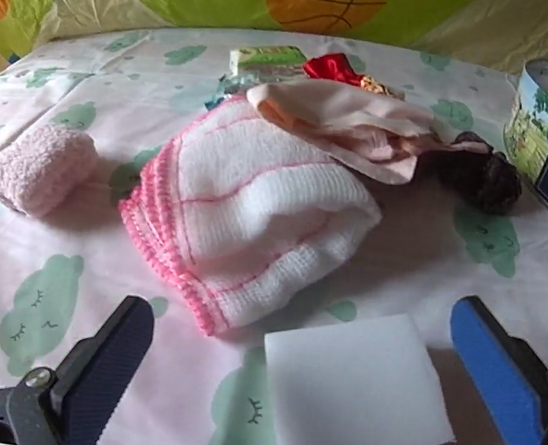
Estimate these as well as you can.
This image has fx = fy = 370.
[INFO] more distant: the spot at (x=224, y=242) or the small green box: small green box
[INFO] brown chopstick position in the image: not in frame
[INFO] pink-and-white knitted cloth (x, y): (x=253, y=219)
[INFO] greater camera distance (the spot at (x=73, y=33), the spot at (x=356, y=82)): spot at (x=73, y=33)
